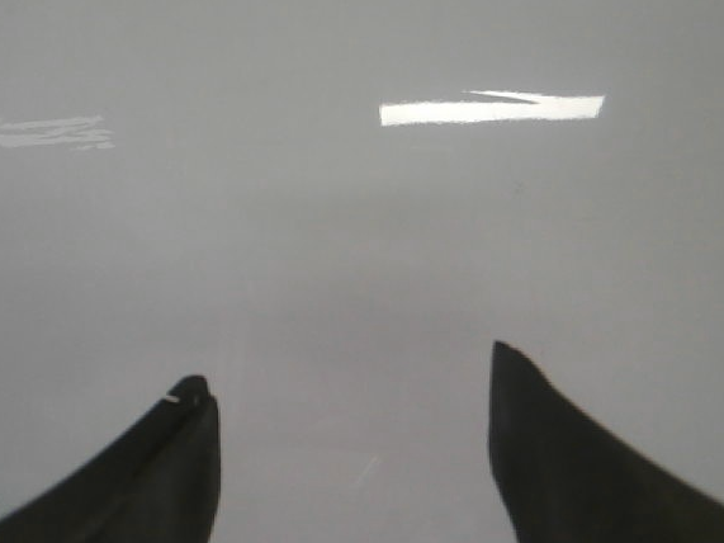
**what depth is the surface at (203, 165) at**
38.3 cm

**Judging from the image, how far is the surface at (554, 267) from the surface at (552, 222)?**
2.6 cm

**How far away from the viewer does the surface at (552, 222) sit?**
36.7 cm

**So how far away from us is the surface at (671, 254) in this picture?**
36.4 cm

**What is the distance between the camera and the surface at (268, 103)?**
37.2 cm

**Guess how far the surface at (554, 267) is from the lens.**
37.2 cm

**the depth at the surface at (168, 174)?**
38.7 cm

